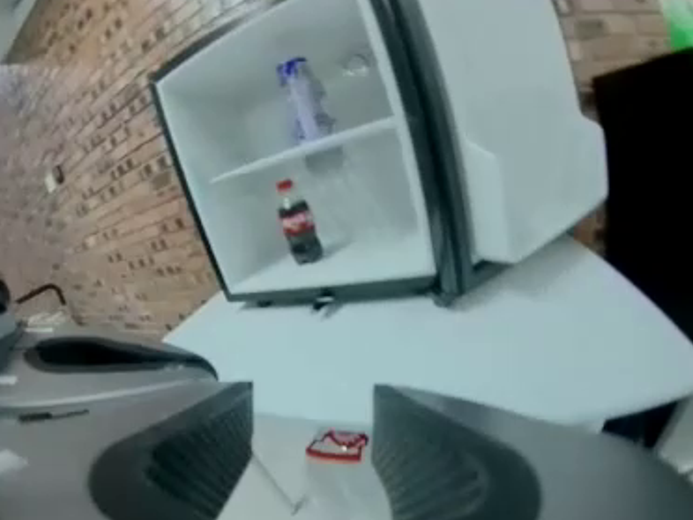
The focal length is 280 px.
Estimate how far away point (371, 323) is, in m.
0.40
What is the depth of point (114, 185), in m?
1.13
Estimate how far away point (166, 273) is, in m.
1.23
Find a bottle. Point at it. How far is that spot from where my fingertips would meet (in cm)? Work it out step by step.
Where the fingertips would meet: pixel (290, 389), depth ≈ 10.7 cm
Bottle: pixel (298, 232), depth ≈ 51.0 cm
Forward = object depth - fingertip depth = 51.0 - 10.7 = 40.3 cm
Right of the fingertips ≈ -0.9 cm
Down from the fingertips ≈ -9.8 cm
Straight-line distance = √(forward² + right² + down²) = √(40.3² + (-0.9)² + (-9.8)²) = 41.5 cm
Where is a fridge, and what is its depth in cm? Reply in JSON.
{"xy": [451, 155], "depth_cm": 28.1}
